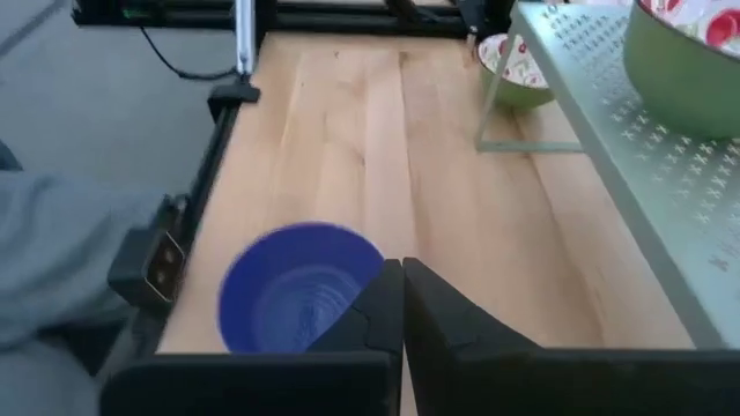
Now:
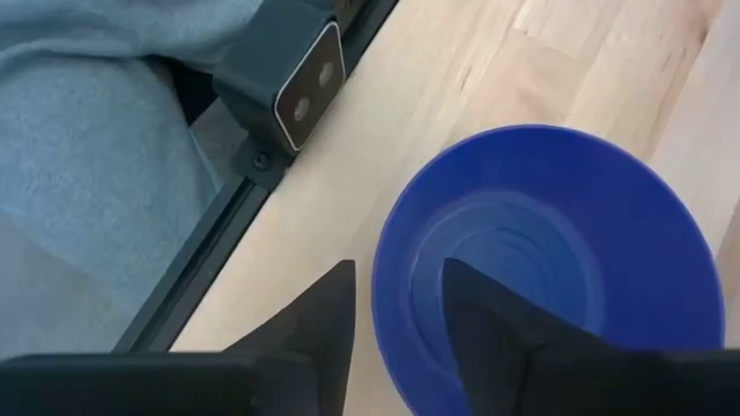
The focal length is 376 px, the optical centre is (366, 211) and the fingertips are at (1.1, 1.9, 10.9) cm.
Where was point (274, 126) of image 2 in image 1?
[149, 290]
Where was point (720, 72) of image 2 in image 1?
[378, 172]
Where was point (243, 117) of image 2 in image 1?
[130, 296]
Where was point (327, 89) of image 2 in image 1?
[174, 264]
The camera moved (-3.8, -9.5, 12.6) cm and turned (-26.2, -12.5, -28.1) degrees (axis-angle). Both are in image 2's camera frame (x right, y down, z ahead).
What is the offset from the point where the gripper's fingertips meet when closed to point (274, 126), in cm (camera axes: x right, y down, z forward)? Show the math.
Match in image 1: (149, 290)
Lens distortion: small
Without the rotation = (149, 290) rotated by (26.2, 12.5, 28.1) degrees = (266, 31)
Parallax in y = 31 − 126 = -95 px
Pixels from centre = 31 − 211 = -180 px
Depth = (focal length × move down − pixels from centre × move ahead) ÷ parallax = (376 × (-9.5) − (-180) × 12.6) ÷ (-95) = (-3572 − (-2268)) ÷ (-95) = -1304 ÷ (-95) = 13.7 cm
Right of the camera = (x − centre x) × depth ÷ focal length = (274 − 366) × 13.7 ÷ 376 = -3.4 cm
Down from the camera = (y − centre y) × depth ÷ focal length = (126 − 211) × 13.7 ÷ 376 = -3.1 cm
Offset = (right, down, depth) − fingertips = (-3.4, -3.1, 13.7) − (1.1, 1.9, 10.9) = (-4.5, -5.0, 2.8) cm
Would closing now pinch that exact spot? no
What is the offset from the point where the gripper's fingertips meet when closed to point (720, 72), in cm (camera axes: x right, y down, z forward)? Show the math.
Match in image 1: (378, 172)
Lens distortion: small
Without the rotation = (378, 172) rotated by (26.2, 12.5, 28.1) degrees = (538, 13)
Parallax in x = 538 − 720 = -182 px
Pixels from centre = 538 − 366 = 172 px
Depth = (focal length × move right − pixels from centre × move ahead) ÷ parallax = (376 × (-3.8) − 172 × 12.6) ÷ (-182) = (-1428.8 − 2167.2) ÷ (-182) = -3596 ÷ (-182) = 19.8 cm
Right of the camera ≈ 18.9 cm
Down from the camera ≈ -7.4 cm
Offset = (right, down, depth) − fingertips = (18.9, -7.4, 19.8) − (1.1, 1.9, 10.9) = (17.8, -9.3, 8.9) cm
Would closing now pinch that exact spot? no
